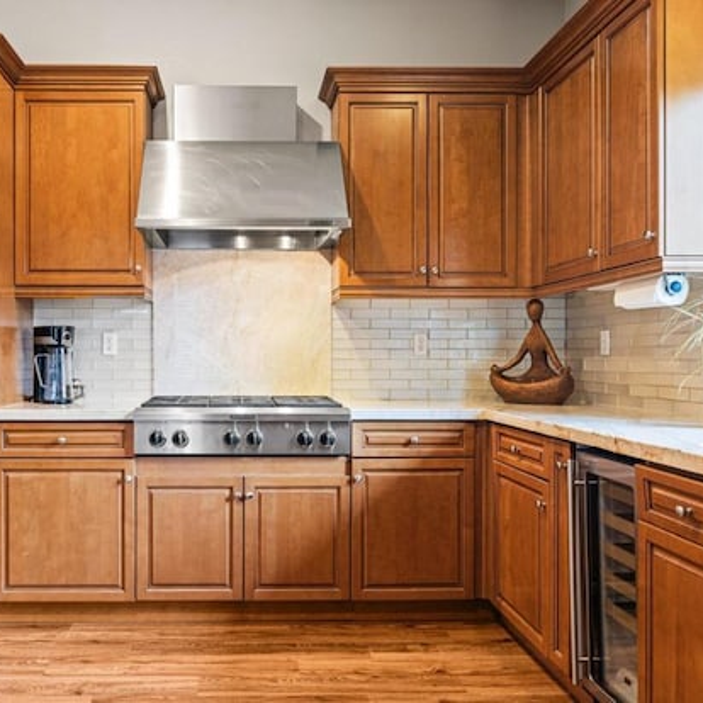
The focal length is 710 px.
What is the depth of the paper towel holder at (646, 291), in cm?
238.9
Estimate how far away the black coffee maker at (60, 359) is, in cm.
333.4
